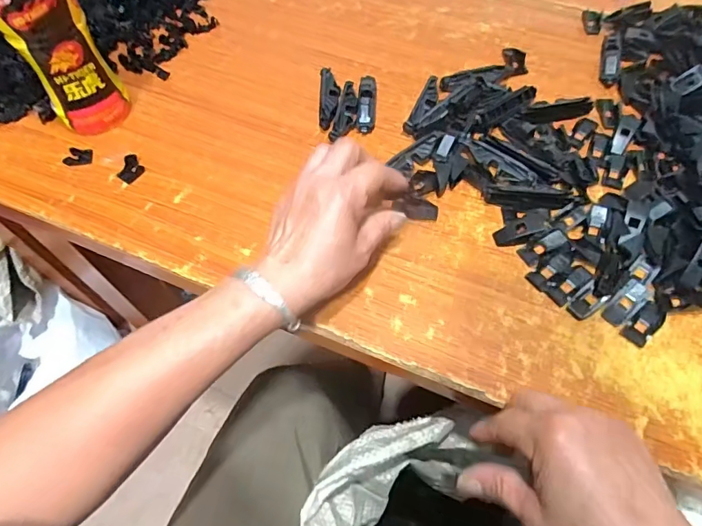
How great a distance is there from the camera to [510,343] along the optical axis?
36.3cm

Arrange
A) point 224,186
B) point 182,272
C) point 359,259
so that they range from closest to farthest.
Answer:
point 359,259
point 182,272
point 224,186

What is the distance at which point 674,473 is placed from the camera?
1.035 ft

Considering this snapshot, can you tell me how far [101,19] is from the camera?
0.55m

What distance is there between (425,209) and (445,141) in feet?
0.25

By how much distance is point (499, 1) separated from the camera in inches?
22.71

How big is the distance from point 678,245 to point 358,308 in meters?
0.26

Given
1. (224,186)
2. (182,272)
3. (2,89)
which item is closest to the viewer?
(182,272)

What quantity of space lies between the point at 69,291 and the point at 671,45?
0.99 metres

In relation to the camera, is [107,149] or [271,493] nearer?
[271,493]

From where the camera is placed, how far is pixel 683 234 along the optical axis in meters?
0.38

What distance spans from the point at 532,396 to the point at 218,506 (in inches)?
11.21

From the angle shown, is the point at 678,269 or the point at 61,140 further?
the point at 61,140

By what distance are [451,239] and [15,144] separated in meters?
0.44

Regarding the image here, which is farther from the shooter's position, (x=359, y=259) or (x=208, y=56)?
(x=208, y=56)

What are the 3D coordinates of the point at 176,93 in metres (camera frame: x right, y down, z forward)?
(-0.190, -0.185, 0.514)

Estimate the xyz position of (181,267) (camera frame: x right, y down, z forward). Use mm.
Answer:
(-144, 4, 402)

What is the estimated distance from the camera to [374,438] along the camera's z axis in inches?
16.01

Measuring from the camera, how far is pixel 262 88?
513mm

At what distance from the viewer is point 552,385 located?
34.5cm

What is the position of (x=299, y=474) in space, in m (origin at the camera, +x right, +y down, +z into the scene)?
(-0.048, 0.196, 0.437)

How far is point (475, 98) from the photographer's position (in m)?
0.46

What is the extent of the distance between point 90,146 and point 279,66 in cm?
21.5
